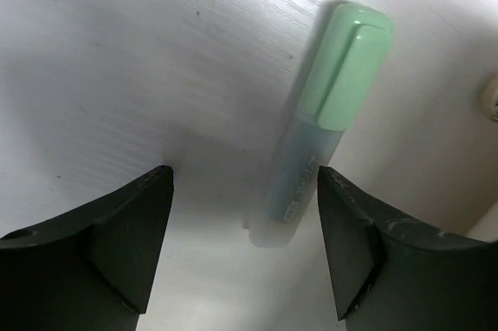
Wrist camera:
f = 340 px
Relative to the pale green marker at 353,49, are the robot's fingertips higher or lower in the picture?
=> Lower.
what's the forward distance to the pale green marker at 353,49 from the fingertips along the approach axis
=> 17 mm.
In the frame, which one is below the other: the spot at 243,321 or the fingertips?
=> The spot at 243,321.
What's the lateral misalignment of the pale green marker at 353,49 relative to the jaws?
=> Right 40 mm.
